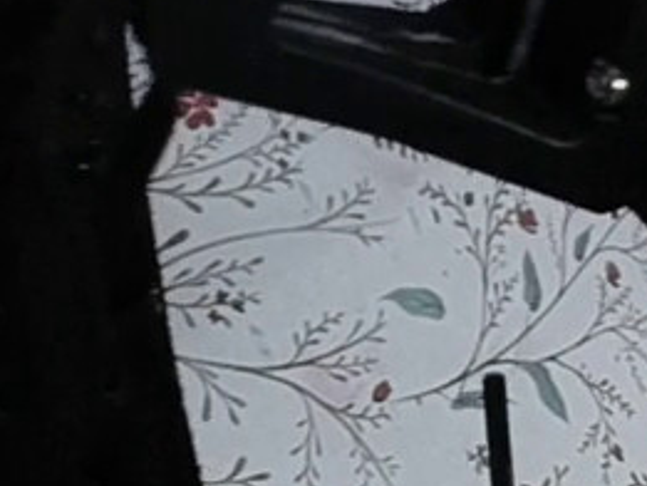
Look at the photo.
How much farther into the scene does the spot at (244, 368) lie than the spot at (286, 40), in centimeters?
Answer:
Approximately 12.8 centimetres
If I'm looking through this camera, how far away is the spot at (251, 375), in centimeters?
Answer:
Approximately 22.7 centimetres
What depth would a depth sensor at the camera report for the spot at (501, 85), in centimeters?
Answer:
Approximately 11.8 centimetres
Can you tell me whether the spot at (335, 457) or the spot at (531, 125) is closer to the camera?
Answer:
The spot at (531, 125)
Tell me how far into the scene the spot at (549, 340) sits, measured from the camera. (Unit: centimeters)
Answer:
Approximately 30.7 centimetres
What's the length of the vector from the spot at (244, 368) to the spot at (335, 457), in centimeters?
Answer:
Approximately 3.7 centimetres
